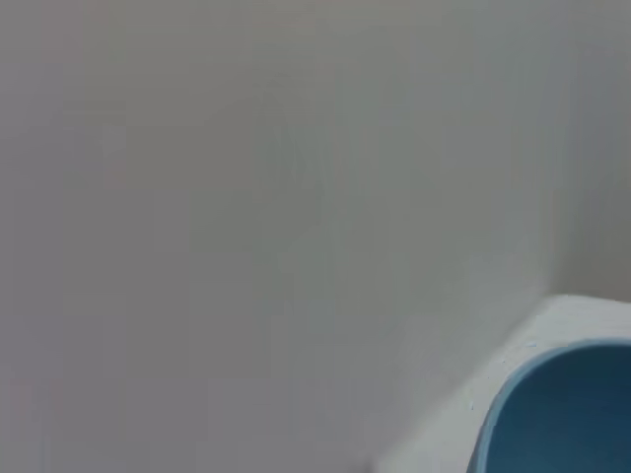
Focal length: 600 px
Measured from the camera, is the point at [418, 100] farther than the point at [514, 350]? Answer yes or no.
No.
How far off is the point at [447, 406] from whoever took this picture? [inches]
About 21.8 inches.
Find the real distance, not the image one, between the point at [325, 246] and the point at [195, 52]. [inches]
About 6.4 inches.
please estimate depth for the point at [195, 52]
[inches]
About 12.2 inches.
